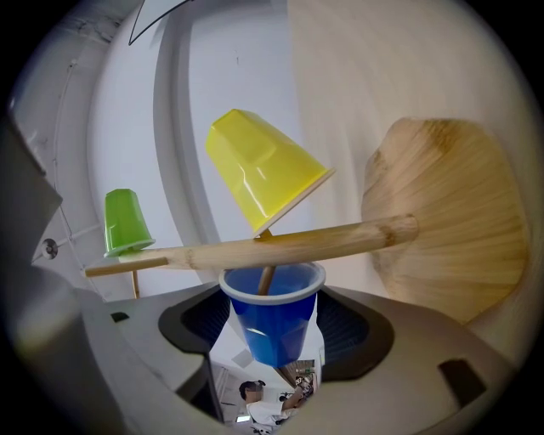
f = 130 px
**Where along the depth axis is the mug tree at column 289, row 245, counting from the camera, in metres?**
0.078m

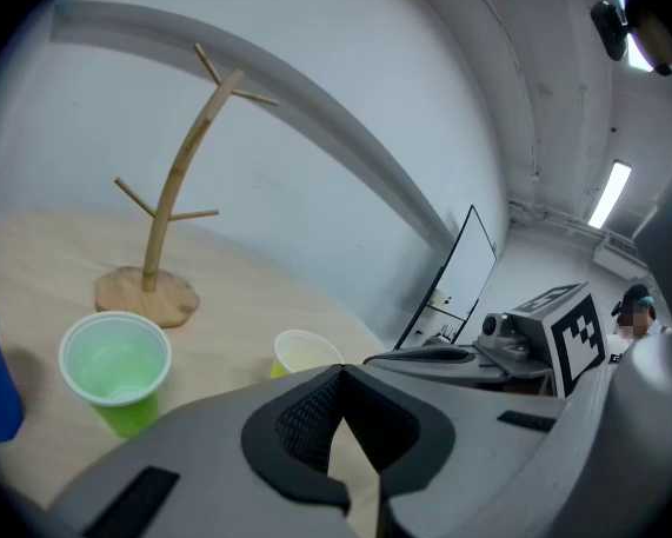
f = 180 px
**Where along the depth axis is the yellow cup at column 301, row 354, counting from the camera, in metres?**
0.193m

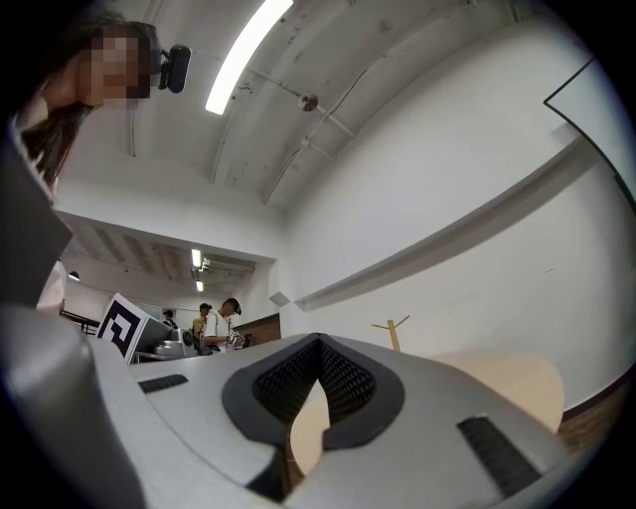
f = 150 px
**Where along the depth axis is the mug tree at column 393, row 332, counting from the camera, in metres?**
0.482m

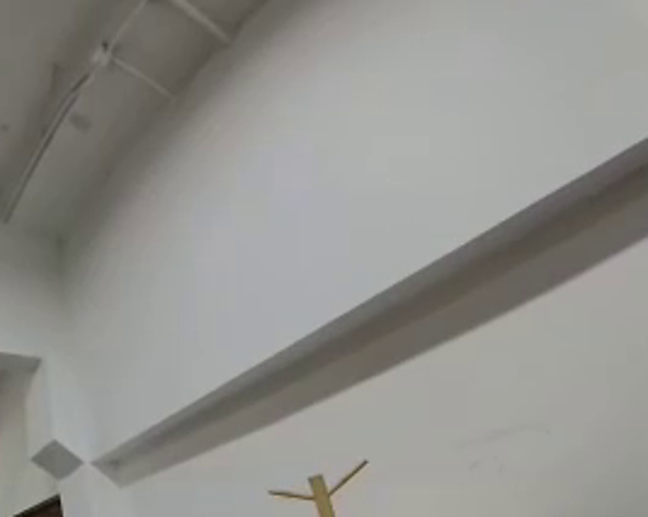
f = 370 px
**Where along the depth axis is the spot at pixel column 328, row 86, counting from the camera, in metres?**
1.388m

